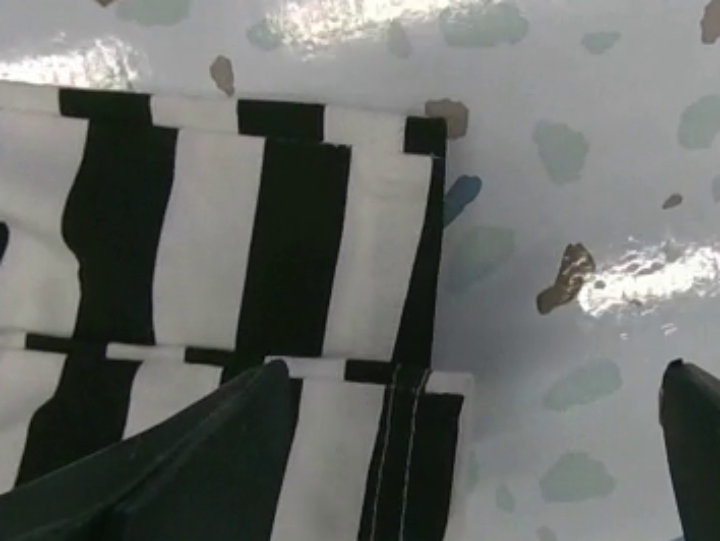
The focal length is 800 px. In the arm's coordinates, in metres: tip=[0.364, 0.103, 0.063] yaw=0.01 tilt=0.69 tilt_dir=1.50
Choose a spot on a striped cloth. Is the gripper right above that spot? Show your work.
Striped cloth: pixel (51, 265)
Where the gripper would land: (463, 321)
Error right in the picture ≈ -0.096 m
Error up in the picture ≈ 0.016 m
Picture right, in the arm's axes = (cos(yaw), sin(yaw)) = (cos(0.01), sin(0.01)) = (1.000, 0.010)
Picture up, in the arm's axes = (-sin(yaw), cos(yaw)) = (-0.010, 1.000)
Move = error right × picture right + error up × picture up = -0.096 × (1.000, 0.010) + 0.016 × (-0.010, 1.000) = (-0.096, 0.015) m
Goal = tip + move = (0.364, 0.103) + (-0.096, 0.015) = (0.268, 0.118) m
Distance to move = √((-0.096)² + 0.015²) = 0.097 m
Lined up (within 0.02 m)? 0.097 ≥ 0.02, so no
